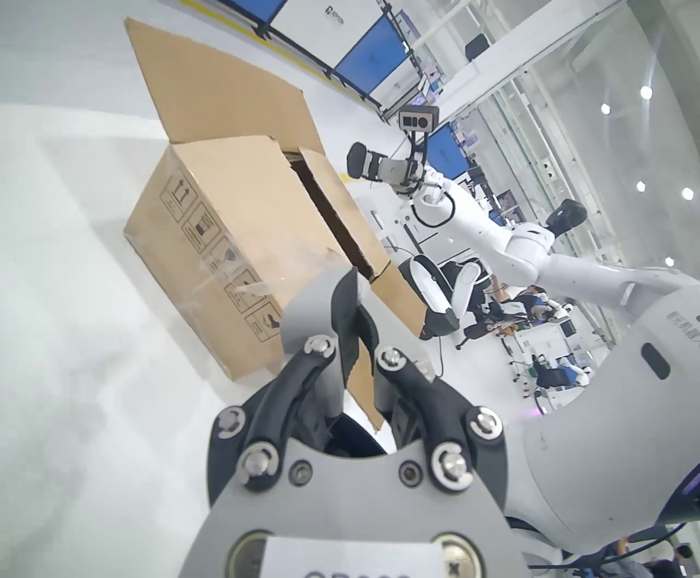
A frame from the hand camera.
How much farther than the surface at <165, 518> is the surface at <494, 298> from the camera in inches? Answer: 88.8
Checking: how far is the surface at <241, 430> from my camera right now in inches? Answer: 2.8
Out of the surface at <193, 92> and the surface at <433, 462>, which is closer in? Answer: surface at <433, 462>
